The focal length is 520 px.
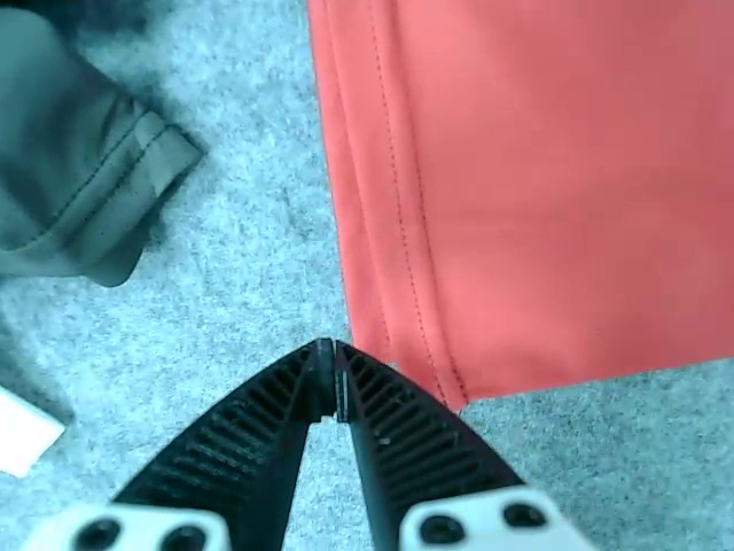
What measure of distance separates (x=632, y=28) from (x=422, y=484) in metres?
0.139

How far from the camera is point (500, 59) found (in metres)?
0.150

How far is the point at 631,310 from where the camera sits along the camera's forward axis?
17.3cm

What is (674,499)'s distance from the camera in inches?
7.65

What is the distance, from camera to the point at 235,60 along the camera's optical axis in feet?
0.493

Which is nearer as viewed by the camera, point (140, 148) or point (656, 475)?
point (140, 148)

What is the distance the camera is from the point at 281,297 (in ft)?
0.564

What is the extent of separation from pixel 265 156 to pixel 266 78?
0.073 ft

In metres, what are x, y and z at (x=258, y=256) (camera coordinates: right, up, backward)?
(-0.031, 0.004, -0.168)

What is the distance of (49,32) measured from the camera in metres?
0.120

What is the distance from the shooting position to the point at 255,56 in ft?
0.492

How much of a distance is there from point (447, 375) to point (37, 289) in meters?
0.138

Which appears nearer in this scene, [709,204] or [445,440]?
[445,440]

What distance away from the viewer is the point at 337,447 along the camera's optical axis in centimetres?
18.9

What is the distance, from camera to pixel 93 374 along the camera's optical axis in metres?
0.180

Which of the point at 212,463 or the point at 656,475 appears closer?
the point at 212,463

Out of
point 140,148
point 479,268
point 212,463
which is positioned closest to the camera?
point 212,463

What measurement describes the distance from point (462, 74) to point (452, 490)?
0.115m

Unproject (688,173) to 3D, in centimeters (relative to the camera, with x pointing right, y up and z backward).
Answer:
(10.2, 2.9, -16.0)

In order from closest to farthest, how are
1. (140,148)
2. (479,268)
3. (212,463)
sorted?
(212,463) < (140,148) < (479,268)

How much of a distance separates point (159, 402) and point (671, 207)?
18.0 centimetres

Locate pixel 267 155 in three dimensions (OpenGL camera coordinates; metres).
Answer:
(-0.026, 0.035, -0.158)

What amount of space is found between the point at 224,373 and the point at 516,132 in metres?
0.123
